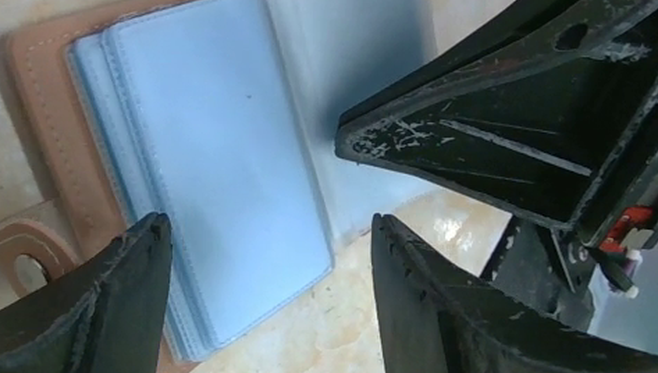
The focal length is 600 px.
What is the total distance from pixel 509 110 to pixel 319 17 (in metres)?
0.068

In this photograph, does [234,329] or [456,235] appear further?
[456,235]

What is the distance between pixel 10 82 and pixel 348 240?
0.133 m

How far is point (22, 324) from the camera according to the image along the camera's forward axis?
0.078 metres

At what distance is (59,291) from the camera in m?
0.093

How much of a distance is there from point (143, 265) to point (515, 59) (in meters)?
0.119

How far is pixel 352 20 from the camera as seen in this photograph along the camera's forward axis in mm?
214

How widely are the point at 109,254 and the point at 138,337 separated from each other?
0.017 m

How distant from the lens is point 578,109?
0.189 meters

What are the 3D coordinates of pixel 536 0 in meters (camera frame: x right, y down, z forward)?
(0.062, -0.056, 0.185)

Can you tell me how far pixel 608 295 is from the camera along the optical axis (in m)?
0.443

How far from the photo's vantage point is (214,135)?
0.554 ft

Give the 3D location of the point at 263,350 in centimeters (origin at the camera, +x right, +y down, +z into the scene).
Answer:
(-2.2, 5.4, 20.3)

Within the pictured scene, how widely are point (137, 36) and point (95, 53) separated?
0.012m

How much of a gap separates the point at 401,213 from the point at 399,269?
14.3 centimetres

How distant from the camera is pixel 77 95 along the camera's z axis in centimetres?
14.6

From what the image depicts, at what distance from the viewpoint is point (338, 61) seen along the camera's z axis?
0.209 metres

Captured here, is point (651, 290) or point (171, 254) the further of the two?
point (651, 290)

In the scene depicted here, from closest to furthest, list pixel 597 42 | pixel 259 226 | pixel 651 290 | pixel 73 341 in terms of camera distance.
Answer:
pixel 73 341 < pixel 597 42 < pixel 259 226 < pixel 651 290

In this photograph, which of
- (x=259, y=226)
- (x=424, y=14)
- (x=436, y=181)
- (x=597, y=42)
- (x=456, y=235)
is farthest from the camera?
(x=456, y=235)

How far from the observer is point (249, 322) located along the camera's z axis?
182mm

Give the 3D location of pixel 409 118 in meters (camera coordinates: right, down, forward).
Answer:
(0.025, -0.022, 0.193)

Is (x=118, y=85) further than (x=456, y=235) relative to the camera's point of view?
No
